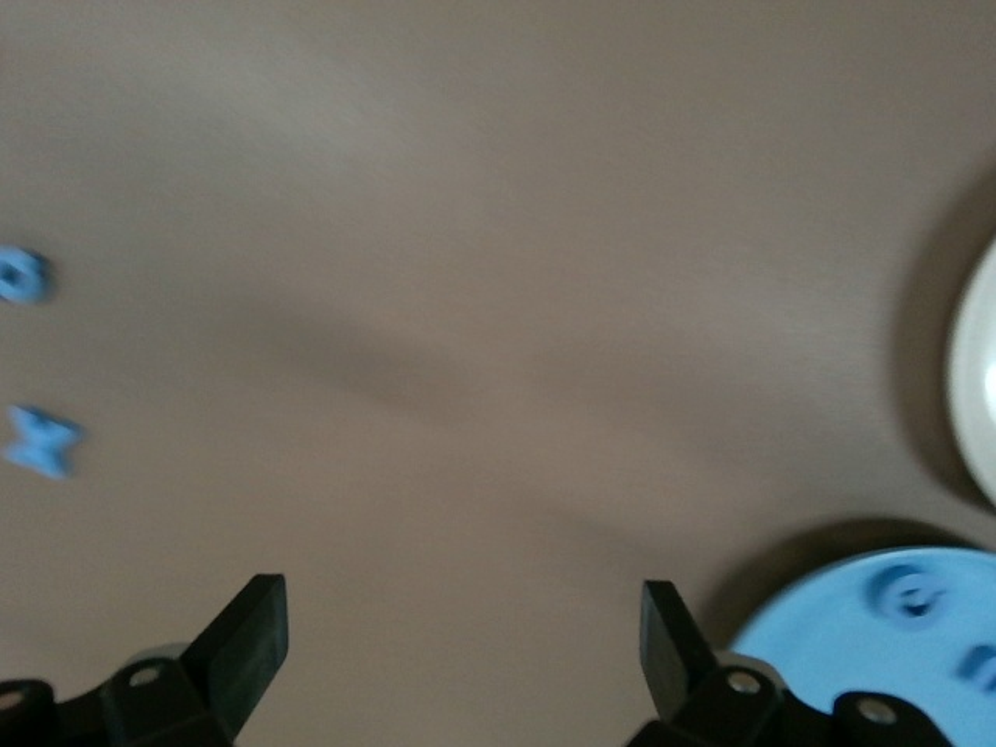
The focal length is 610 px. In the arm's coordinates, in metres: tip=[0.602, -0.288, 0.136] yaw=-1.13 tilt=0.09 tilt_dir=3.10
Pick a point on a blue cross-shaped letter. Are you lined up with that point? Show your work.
Blue cross-shaped letter: pixel (47, 436)
Where the gripper would land: (494, 457)
Error right in the image ≈ -0.231 m
Error up in the image ≈ 0.013 m
Image right, in the arm's axes = (cos(yaw), sin(yaw)) = (cos(-1.13), sin(-1.13)) = (0.427, -0.904)
Image up, in the arm's axes = (-sin(yaw), cos(yaw)) = (0.904, 0.427)
Move = error right × image right + error up × image up = -0.231 × (0.427, -0.904) + 0.013 × (0.904, 0.427) = (-0.087, 0.214) m
Goal = tip + move = (0.602, -0.288) + (-0.087, 0.214) = (0.515, -0.074) m
Distance to move = √((-0.087)² + 0.214²) = 0.231 m
Lined up (within 0.02 m)? 0.231 ≥ 0.02, so no
